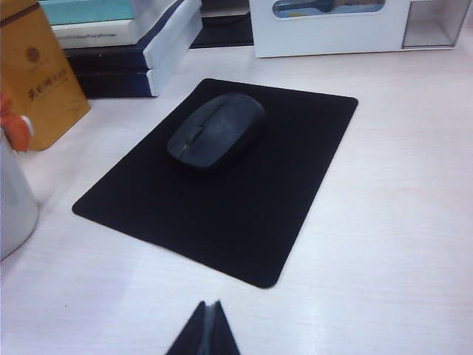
(1) Quick check: how far is the yellow box at (37, 73) from the black mouse at (216, 129)? A rough figure will do.
Solution: 19 centimeters.
(2) Please tell me how long the black mouse is. A rough figure will do.
Solution: 9 centimeters.
